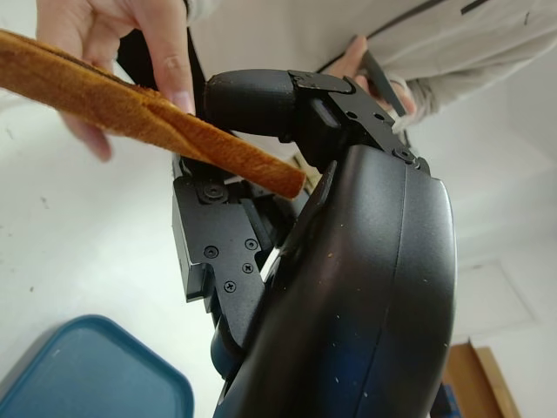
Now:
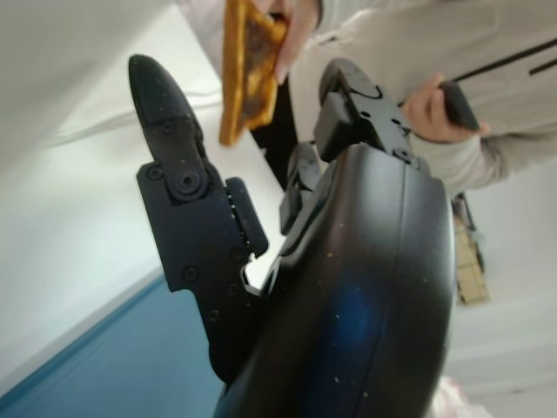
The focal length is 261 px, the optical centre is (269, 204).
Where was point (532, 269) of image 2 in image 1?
[452, 180]
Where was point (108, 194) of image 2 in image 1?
out of view
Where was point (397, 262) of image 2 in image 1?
on the gripper
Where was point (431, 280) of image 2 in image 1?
on the gripper
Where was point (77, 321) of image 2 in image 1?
out of view
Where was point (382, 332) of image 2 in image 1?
on the gripper
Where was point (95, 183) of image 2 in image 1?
out of view
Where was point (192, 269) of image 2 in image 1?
on the gripper
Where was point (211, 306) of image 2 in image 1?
on the gripper
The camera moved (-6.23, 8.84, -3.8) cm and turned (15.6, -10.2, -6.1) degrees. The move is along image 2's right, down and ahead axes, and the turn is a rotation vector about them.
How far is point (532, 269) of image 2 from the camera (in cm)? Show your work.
In image 1: (452, 180)
Lens distortion: too large to triangulate
Depth by eye ≈ 263.8 cm
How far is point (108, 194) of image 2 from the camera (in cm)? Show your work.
In image 1: out of view, so can't triangulate
Depth by eye ≈ 22.0 cm
